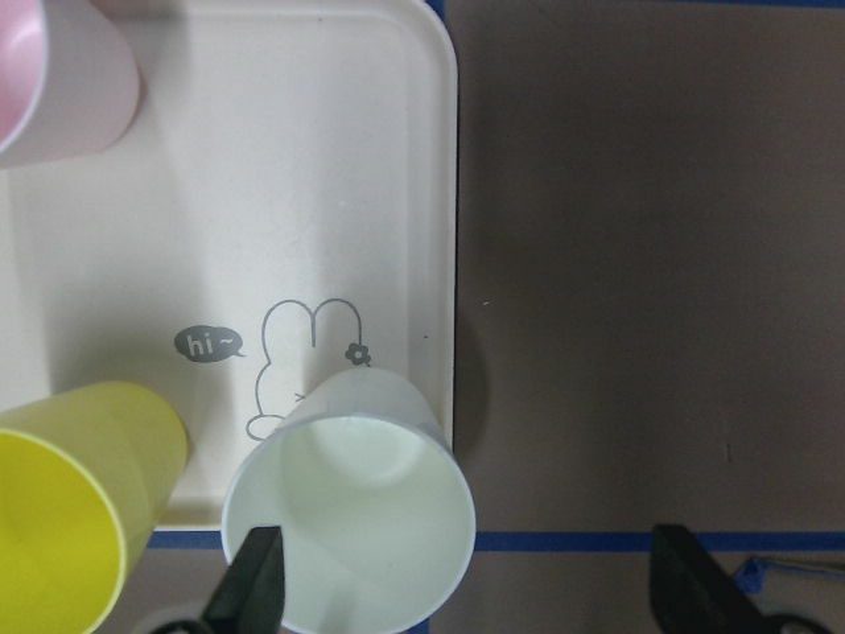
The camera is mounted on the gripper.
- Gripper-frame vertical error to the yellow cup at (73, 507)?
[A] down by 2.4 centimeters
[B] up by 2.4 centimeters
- A
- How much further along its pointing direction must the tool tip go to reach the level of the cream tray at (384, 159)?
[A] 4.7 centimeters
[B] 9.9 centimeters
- B
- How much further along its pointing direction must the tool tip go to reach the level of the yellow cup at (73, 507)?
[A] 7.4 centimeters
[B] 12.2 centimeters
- A
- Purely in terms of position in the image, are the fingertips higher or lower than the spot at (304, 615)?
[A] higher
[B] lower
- A
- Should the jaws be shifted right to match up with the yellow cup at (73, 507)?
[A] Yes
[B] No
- B
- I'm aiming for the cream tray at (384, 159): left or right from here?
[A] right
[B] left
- B
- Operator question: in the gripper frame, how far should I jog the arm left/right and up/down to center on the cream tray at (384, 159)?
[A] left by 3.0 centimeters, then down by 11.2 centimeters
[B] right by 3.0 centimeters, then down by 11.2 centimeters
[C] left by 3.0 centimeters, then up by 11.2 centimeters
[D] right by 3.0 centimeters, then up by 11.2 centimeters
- C
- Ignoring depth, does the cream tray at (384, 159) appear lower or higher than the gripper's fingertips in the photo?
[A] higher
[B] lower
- A
